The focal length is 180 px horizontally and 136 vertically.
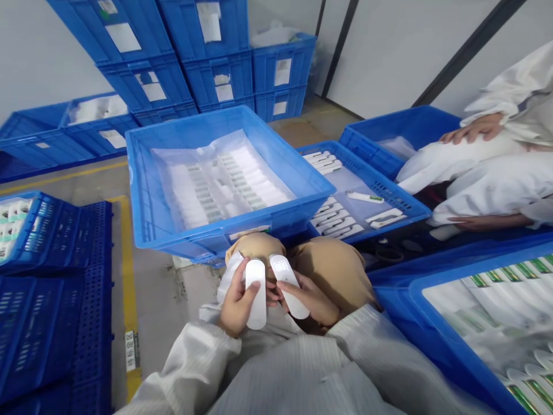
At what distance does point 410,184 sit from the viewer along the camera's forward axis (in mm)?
821

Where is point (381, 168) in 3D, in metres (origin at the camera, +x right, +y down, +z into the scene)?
(0.527, -0.264, 1.027)

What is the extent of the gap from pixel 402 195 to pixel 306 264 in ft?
1.96

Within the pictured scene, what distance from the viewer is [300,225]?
604 millimetres

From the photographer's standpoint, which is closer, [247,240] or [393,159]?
[247,240]

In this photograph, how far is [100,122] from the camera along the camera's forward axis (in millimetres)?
972

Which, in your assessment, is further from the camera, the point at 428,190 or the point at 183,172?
the point at 428,190

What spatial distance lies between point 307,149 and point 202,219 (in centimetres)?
72.4

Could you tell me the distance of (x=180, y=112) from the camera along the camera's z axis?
113.4 cm

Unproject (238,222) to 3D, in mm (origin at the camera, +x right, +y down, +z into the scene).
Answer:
(-75, 38, 346)

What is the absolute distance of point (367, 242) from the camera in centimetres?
86.2

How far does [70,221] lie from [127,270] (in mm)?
430

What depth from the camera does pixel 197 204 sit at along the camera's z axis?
571 millimetres

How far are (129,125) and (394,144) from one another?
1.83 metres

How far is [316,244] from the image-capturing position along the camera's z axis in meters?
0.43

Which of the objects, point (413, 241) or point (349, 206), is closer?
point (349, 206)

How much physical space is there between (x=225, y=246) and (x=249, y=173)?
355mm

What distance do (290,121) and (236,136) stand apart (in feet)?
3.62

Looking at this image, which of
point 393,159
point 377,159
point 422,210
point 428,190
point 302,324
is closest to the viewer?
point 302,324

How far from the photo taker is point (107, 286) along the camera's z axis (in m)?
0.72

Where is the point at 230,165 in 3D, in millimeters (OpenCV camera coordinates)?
(-186, -223, 705)

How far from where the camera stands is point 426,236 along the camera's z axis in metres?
0.95

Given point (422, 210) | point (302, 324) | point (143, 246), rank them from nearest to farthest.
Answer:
point (143, 246) → point (302, 324) → point (422, 210)
